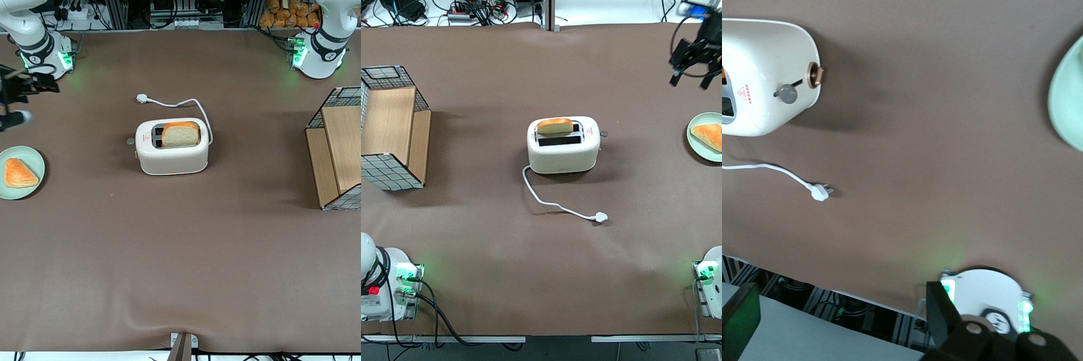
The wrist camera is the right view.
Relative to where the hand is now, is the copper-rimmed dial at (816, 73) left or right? Left.
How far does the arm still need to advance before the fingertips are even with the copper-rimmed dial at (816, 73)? 31.8 cm.
